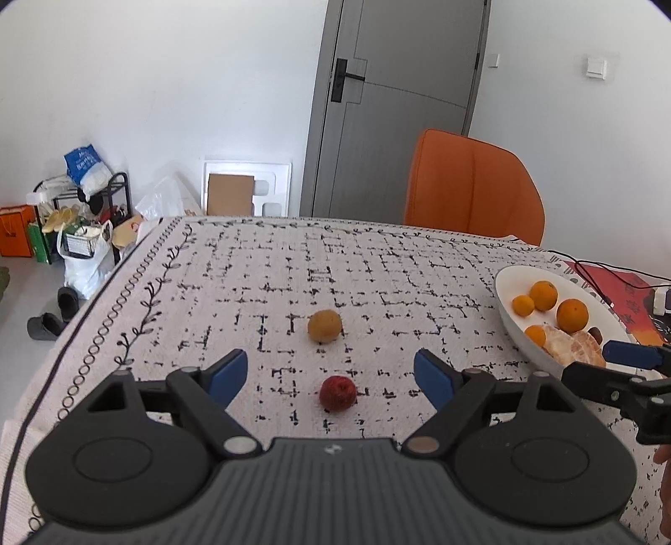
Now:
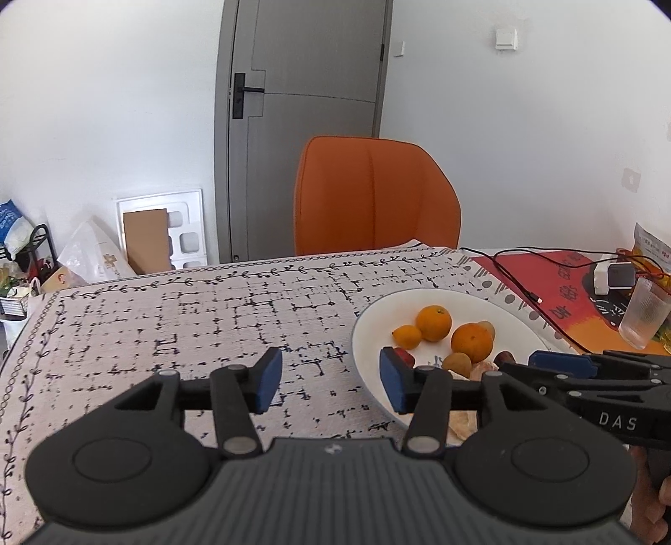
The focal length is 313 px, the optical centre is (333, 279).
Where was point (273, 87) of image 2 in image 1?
[373, 78]
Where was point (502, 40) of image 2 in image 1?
[592, 68]
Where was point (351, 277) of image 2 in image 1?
[470, 252]
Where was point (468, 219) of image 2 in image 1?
[544, 233]
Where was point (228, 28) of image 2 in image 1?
[333, 14]
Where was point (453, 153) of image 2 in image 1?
[537, 168]
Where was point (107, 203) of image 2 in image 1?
[193, 162]
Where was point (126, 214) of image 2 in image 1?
[212, 175]
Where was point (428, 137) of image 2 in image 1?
[515, 149]
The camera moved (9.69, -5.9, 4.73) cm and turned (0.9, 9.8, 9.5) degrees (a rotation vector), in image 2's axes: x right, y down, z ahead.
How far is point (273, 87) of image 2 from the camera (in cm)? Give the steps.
Same point in image 1: (373, 78)
Lens distortion: too large to triangulate
Depth by eye ≈ 130.0 cm
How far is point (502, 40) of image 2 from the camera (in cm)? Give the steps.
Same point in image 1: (592, 68)
Lens distortion: too large to triangulate
Depth by eye ≈ 71.6 cm
